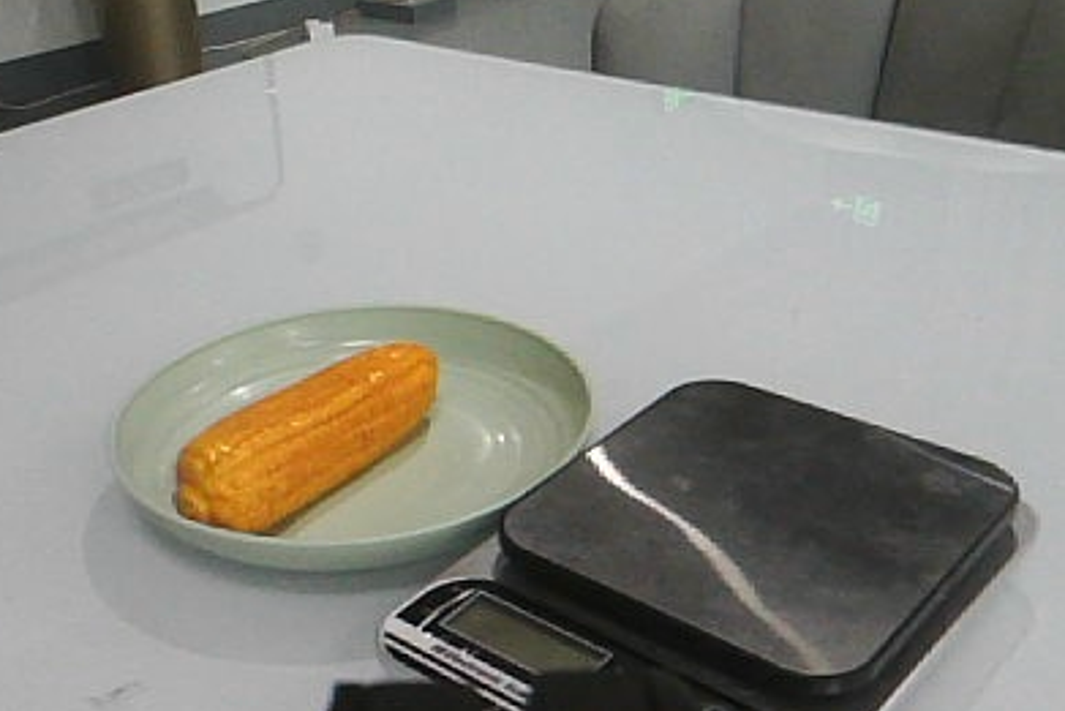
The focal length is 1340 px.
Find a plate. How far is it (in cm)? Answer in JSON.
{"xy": [510, 418], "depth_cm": 57.6}
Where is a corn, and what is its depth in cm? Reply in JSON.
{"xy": [303, 442], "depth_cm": 51.0}
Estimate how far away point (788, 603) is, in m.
0.410
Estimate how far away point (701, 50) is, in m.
1.249
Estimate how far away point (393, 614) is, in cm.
43.9
